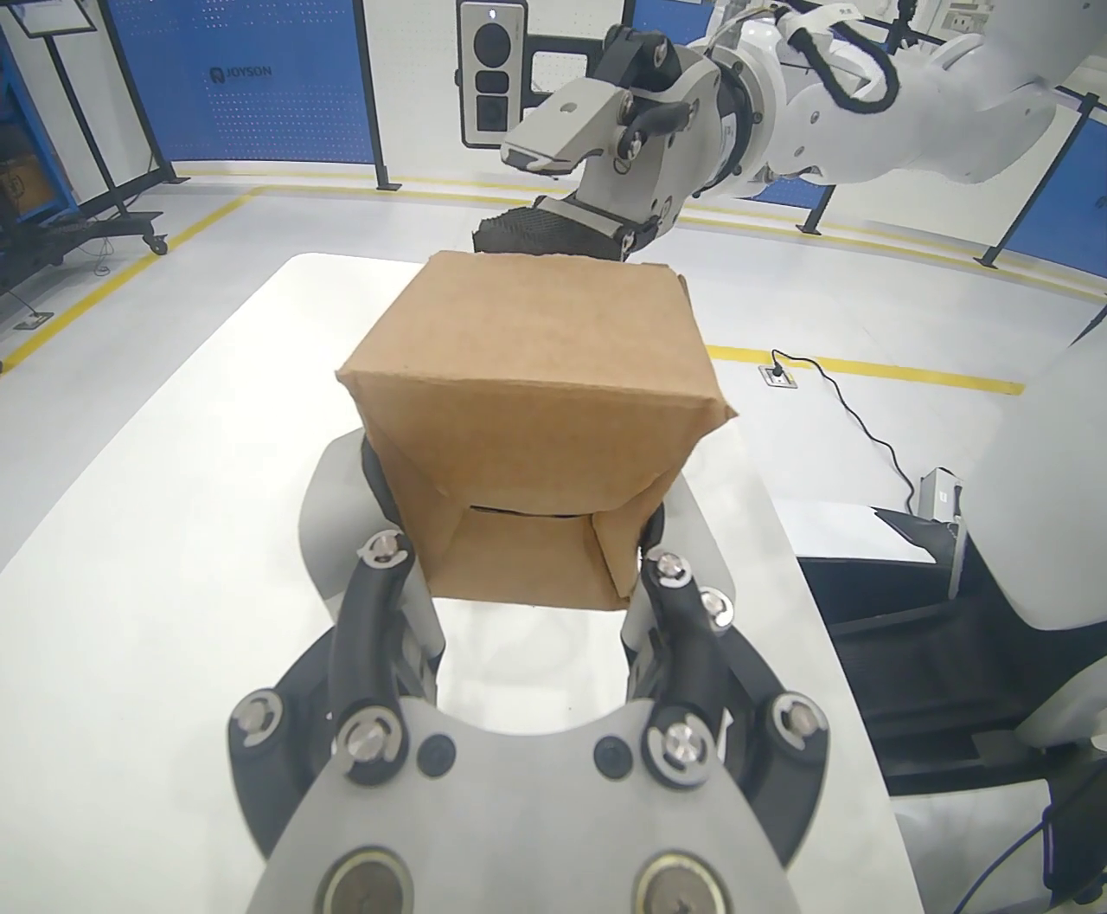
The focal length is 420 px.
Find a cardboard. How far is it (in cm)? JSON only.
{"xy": [532, 401], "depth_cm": 8.1}
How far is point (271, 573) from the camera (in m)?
0.284
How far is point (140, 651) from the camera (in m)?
0.238
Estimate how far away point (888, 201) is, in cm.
272.6
